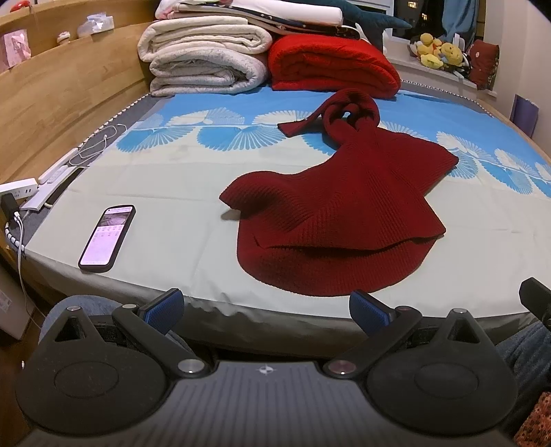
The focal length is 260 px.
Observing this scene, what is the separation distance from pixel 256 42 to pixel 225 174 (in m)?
0.80

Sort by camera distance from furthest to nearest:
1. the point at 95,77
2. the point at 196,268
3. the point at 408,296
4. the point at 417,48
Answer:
the point at 417,48
the point at 95,77
the point at 196,268
the point at 408,296

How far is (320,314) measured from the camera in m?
0.33

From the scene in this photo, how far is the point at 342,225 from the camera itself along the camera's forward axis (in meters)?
0.36

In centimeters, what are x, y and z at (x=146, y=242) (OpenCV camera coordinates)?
(-22.7, 2.6, 43.5)

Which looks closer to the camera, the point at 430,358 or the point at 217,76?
the point at 430,358

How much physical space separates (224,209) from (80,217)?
0.36 m

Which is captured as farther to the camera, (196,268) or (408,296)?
(196,268)

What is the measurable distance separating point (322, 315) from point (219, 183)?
356 mm

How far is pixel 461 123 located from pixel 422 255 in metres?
0.98

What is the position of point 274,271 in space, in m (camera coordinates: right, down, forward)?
(0.009, 0.062, 0.367)

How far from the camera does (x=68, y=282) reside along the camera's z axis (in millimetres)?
393

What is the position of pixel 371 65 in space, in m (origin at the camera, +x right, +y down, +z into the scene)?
(0.441, -0.703, 0.879)

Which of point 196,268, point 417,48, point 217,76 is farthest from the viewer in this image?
point 417,48

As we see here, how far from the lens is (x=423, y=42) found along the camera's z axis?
48.80 inches

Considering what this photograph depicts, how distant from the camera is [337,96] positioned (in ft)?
2.18

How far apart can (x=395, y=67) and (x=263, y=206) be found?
4.998ft

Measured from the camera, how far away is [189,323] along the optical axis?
0.38 meters

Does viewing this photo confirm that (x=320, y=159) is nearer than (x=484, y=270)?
No

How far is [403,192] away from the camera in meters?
0.45

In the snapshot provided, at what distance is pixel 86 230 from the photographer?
0.46 m

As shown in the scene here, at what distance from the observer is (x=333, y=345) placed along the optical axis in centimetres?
33.4

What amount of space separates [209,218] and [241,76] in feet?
2.76
